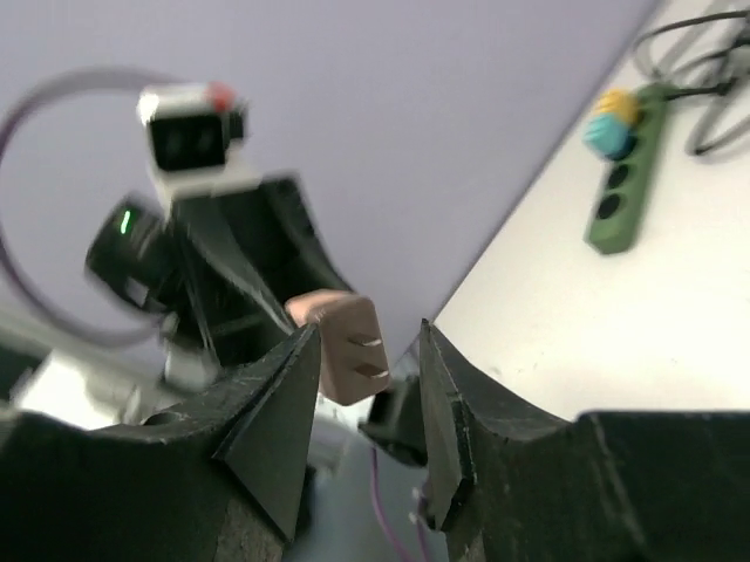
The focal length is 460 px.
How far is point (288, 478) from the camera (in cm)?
10.6
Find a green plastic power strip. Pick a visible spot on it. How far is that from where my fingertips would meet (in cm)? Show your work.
Where the fingertips would meet: pixel (367, 335), depth ≈ 14.9 cm
Green plastic power strip: pixel (621, 207), depth ≈ 52.4 cm
Forward = object depth - fingertip depth = 52.4 - 14.9 = 37.5 cm
Right of the fingertips ≈ 27.7 cm
Down from the fingertips ≈ -9.9 cm
Straight-line distance = sqrt(forward^2 + right^2 + down^2) = sqrt(37.5^2 + 27.7^2 + (-9.9)^2) = 47.7 cm
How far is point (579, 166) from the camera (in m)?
0.685
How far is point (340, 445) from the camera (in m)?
0.843
